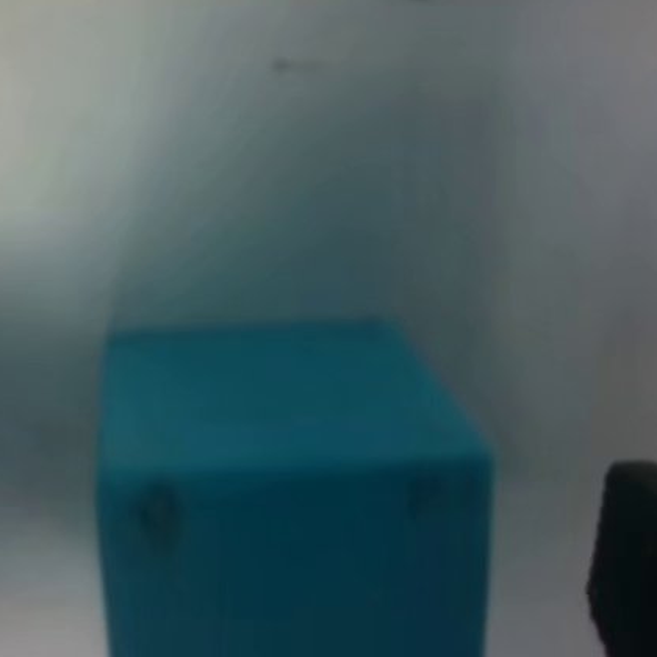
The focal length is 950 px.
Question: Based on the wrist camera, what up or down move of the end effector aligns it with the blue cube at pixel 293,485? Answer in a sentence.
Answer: The up/down move of the end effector in its own frame that lines it up with the blue cube at pixel 293,485 is 1.7 centimetres up.

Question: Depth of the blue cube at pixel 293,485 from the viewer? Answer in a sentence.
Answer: The blue cube at pixel 293,485 has a depth from the camera of 9.9 centimetres.

